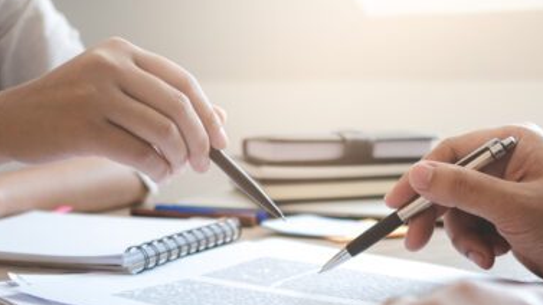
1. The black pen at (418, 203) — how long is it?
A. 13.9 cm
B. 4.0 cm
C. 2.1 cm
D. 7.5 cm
A
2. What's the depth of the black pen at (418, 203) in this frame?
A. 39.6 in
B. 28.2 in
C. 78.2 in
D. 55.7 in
B
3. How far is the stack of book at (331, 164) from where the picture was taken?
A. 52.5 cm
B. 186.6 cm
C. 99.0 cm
C
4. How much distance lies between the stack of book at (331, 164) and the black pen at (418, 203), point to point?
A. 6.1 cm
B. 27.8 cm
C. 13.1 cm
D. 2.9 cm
B
